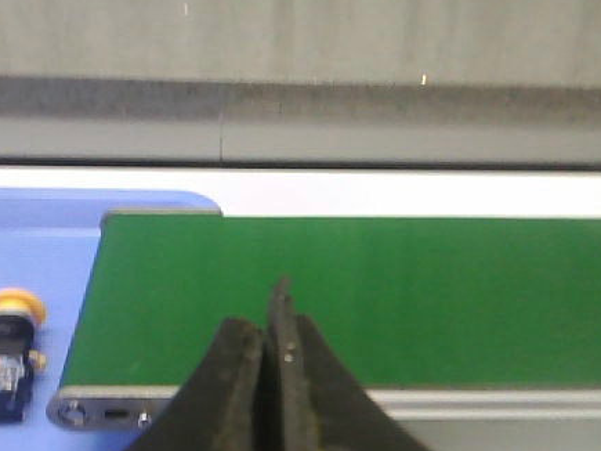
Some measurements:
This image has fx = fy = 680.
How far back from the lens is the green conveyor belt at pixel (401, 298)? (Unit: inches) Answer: 15.6 in.
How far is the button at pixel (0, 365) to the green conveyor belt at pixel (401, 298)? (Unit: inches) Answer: 9.1 in.
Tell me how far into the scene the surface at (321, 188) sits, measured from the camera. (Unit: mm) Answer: 616 mm.
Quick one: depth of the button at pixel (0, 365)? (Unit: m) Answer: 0.380 m.
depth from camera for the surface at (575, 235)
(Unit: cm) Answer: 45.6 cm.
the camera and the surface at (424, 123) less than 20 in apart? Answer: No.
